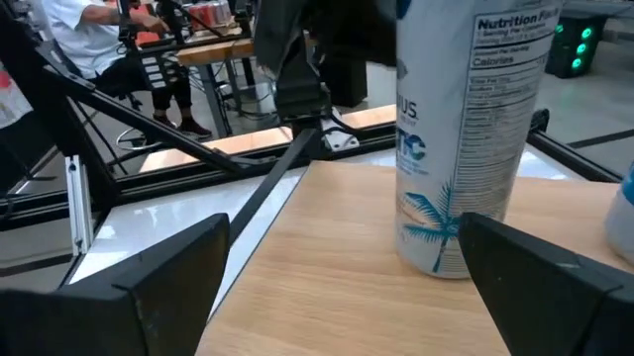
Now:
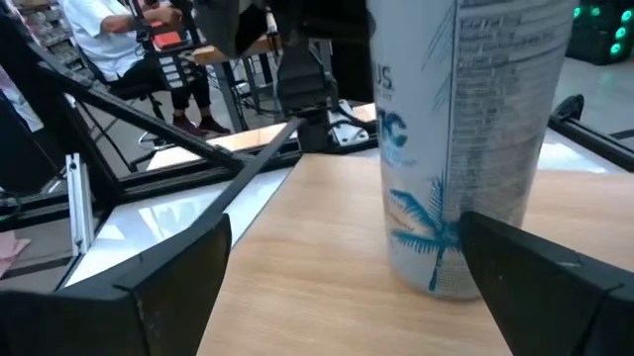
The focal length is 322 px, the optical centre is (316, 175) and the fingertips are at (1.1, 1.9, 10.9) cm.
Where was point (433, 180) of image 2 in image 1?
[443, 186]
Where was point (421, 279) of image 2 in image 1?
[427, 263]
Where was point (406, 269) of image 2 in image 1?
[414, 256]
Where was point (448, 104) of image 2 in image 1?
[458, 132]
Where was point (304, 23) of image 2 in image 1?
[334, 49]
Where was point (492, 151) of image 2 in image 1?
[487, 166]
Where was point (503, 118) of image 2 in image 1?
[496, 143]
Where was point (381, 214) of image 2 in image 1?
[392, 212]
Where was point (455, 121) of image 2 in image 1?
[462, 144]
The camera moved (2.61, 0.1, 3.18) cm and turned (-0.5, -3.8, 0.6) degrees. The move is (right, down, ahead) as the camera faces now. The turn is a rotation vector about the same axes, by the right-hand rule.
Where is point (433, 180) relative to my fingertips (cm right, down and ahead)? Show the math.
In image 1: (443, 186)
Lens distortion: small
Without the rotation = (443, 186) rotated by (0.5, 3.8, -0.6) degrees = (468, 182)
Parallax in x = 468 - 433 = 35 px
Pixels from centre = 468 - 316 = 152 px
Depth = (focal length * move right - pixels from centre * move ahead) / parallax = (322 * 2.61 - 152 * 3.18) / 35 = (840.42 - 483.36) / 35 = 357.06 / 35 = 10.2 cm
Right of the camera = (x - centre x) * depth / focal length = (433 - 316) * 10.2 / 322 = 3.7 cm
Down from the camera = (y - centre y) * depth / focal length = (180 - 175) * 10.2 / 322 = 0.2 cm
From the fingertips = (right, down, depth) - fingertips = (3.7, 0.2, 10.2) - (1.1, 1.9, 10.9) = (2.6, -1.7, -0.7) cm
Between the fingers? no
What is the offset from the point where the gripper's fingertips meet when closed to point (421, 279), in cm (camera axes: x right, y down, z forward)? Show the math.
In image 1: (427, 263)
Lens distortion: small
Without the rotation = (427, 263) rotated by (0.5, 3.8, -0.6) degrees = (452, 261)
Parallax in x = 452 - 421 = 31 px
Pixels from centre = 452 - 316 = 136 px
Depth = (focal length * move right - pixels from centre * move ahead) / parallax = (322 * 2.61 - 136 * 3.18) / 31 = (840.42 - 432.48) / 31 = 407.94 / 31 = 13.2 cm
Right of the camera = (x - centre x) * depth / focal length = (421 - 316) * 13.2 / 322 = 4.3 cm
Down from the camera = (y - centre y) * depth / focal length = (279 - 175) * 13.2 / 322 = 4.3 cm
From the fingertips = (right, down, depth) - fingertips = (4.3, 4.3, 13.2) - (1.1, 1.9, 10.9) = (3.2, 2.4, 2.3) cm
Between the fingers? no
